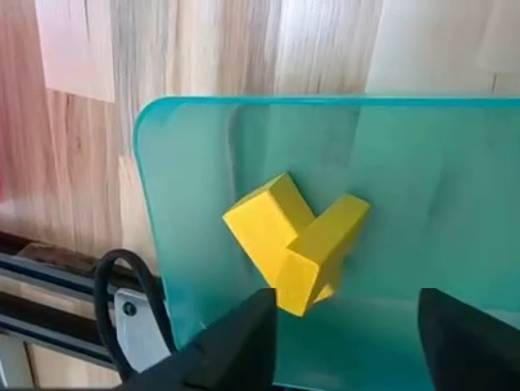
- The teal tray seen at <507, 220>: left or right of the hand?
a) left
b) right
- b
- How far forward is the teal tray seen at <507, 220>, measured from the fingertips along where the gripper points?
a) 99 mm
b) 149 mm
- a
